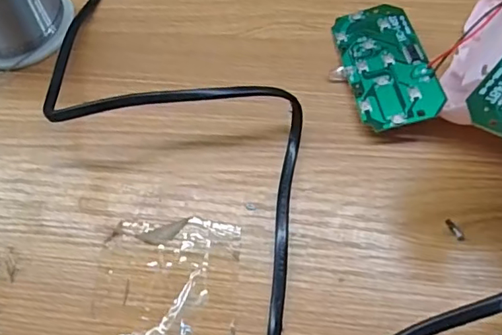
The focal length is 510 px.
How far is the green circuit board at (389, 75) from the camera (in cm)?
24.9
